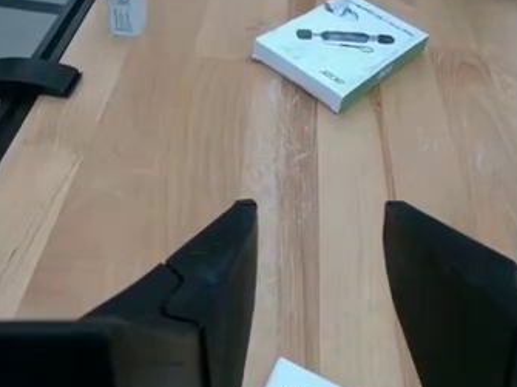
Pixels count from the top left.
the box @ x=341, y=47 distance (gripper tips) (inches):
11.1
